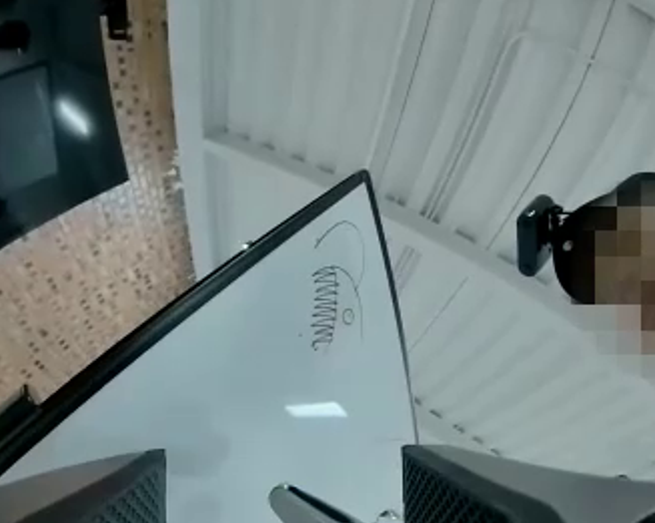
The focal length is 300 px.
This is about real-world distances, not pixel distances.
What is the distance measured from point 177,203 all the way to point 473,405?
3.037 metres

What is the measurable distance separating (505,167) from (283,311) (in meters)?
1.536

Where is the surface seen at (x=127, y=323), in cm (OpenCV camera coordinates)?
(-170.1, 50.0, 220.1)

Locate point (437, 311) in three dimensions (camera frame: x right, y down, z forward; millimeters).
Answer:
(802, 350, 2131)

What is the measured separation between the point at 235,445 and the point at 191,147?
88.18 inches

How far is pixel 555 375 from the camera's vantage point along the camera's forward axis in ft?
5.933

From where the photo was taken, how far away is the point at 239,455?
31.7 cm

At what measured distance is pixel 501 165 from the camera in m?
1.450

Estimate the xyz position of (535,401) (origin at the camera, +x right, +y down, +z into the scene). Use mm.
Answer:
(1657, 1036, 1995)

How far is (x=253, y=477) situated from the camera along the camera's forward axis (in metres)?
0.333

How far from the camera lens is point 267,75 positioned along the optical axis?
72.44 inches

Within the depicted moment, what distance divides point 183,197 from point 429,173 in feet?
5.917

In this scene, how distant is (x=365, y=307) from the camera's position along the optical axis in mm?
563

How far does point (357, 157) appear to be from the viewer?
1861 mm

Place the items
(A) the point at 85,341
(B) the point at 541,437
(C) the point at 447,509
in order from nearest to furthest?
1. (C) the point at 447,509
2. (A) the point at 85,341
3. (B) the point at 541,437

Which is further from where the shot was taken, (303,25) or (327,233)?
(303,25)

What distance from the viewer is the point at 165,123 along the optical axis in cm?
178.5

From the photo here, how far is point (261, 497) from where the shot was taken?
344 millimetres

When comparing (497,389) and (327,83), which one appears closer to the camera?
(327,83)

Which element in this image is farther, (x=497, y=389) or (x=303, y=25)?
(x=497, y=389)

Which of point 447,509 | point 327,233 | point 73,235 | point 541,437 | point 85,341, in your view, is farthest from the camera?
point 541,437

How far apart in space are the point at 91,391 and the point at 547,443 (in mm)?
3231

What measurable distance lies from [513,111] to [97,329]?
3.003 m
